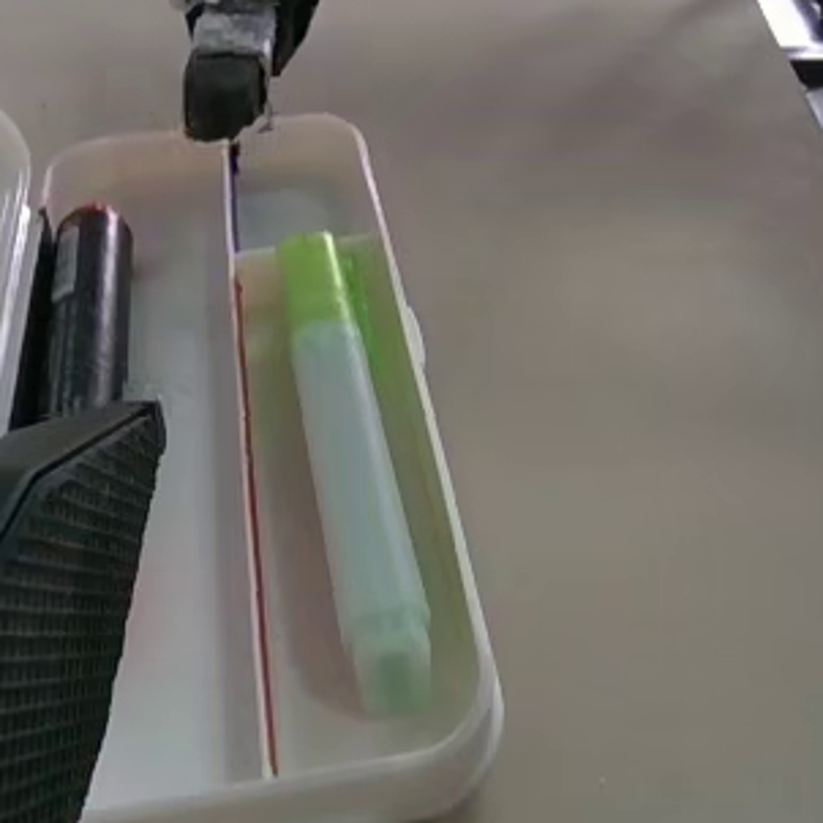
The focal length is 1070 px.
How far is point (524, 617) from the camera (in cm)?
20.7
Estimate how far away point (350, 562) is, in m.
0.210
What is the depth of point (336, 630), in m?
0.206
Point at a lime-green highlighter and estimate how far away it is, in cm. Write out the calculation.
Pixel: (374, 565)
Edge pixels: (313, 481), (391, 466)
Apparent span = sqrt((391 - 313)**2 + (481 - 466)**2) = 79 px
Actual span ~ 1.7 cm
Depth = focal length * actual span / apparent span = 1070 * 1.7 / 79 = 23.0 cm
